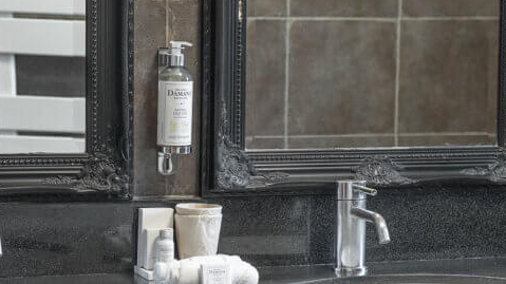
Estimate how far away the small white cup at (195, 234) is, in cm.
198.9
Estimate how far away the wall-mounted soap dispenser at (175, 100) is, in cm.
199.6
